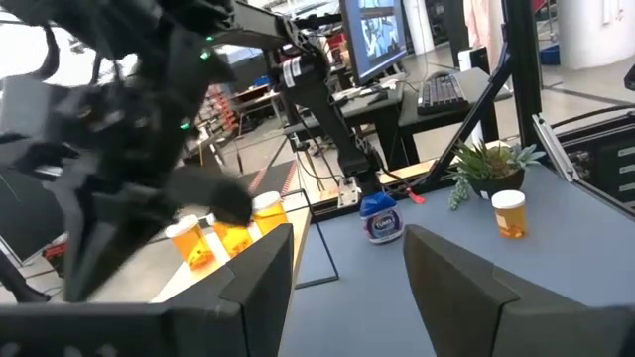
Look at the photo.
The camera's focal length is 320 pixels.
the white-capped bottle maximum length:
0.073 metres
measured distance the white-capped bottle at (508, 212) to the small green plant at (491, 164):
0.117 metres
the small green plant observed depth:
0.570 metres
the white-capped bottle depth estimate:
0.485 metres
